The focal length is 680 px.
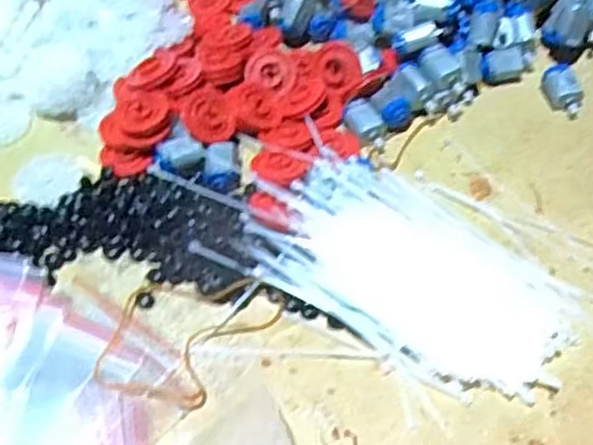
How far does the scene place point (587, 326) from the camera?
34.0 cm

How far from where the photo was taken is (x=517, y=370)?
323 mm

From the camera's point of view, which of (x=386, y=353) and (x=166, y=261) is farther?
(x=166, y=261)

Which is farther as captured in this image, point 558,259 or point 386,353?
point 558,259

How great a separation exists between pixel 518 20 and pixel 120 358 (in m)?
0.33

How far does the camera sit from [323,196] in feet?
1.23

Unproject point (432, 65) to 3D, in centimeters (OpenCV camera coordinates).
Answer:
(8.3, -9.6, 41.9)

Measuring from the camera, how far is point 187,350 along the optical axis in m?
0.34

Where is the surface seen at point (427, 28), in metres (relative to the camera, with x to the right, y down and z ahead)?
(0.081, -0.120, 0.424)

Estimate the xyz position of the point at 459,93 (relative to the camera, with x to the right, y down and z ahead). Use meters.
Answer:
(0.099, -0.079, 0.418)

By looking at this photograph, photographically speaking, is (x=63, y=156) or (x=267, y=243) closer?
(x=267, y=243)

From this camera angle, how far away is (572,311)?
343 millimetres

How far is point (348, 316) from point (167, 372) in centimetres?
9.3

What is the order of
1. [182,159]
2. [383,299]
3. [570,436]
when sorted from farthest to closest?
[182,159] > [383,299] > [570,436]

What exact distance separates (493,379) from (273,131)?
0.19 metres

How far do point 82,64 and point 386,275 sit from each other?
23.4 centimetres

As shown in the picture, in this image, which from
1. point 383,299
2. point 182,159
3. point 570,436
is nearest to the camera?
point 570,436

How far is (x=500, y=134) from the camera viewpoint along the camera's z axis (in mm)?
423

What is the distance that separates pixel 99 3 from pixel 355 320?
285 mm

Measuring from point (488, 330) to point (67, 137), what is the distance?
27.2 cm

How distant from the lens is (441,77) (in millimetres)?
416

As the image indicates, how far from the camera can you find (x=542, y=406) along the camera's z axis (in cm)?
31.6

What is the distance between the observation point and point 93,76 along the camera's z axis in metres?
0.43
